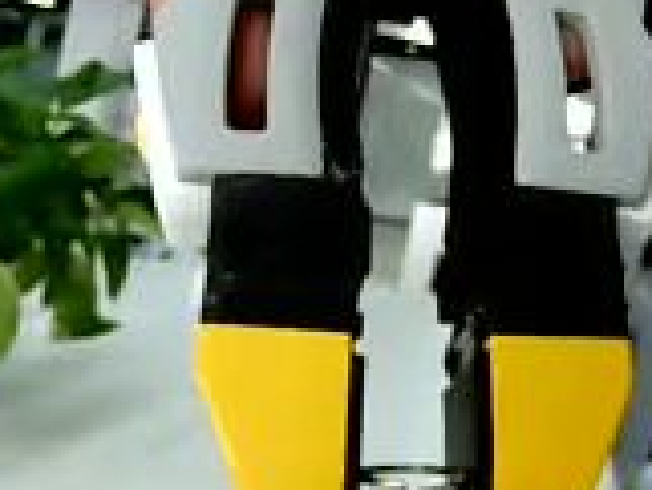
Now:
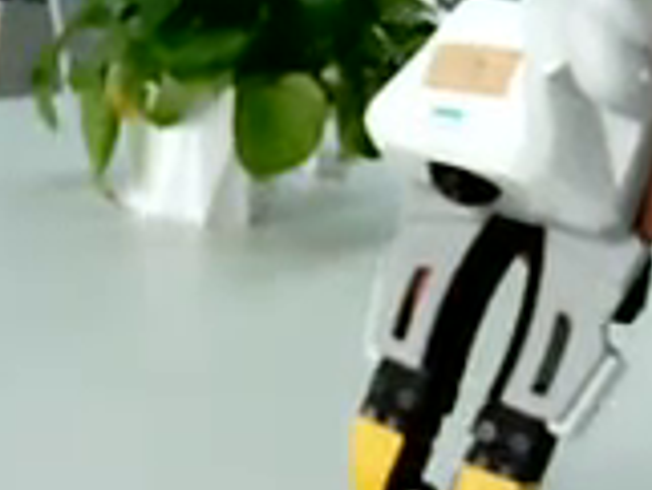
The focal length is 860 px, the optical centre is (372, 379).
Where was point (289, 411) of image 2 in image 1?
out of view
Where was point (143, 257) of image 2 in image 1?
out of view
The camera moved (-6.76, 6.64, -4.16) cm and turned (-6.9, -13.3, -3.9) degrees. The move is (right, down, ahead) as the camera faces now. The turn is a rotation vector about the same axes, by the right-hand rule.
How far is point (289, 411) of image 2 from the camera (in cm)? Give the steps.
Same point in image 1: out of view, so can't triangulate
Depth ≈ 44.7 cm
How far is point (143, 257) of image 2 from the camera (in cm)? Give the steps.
Same point in image 1: out of view, so can't triangulate
Depth ≈ 62.3 cm
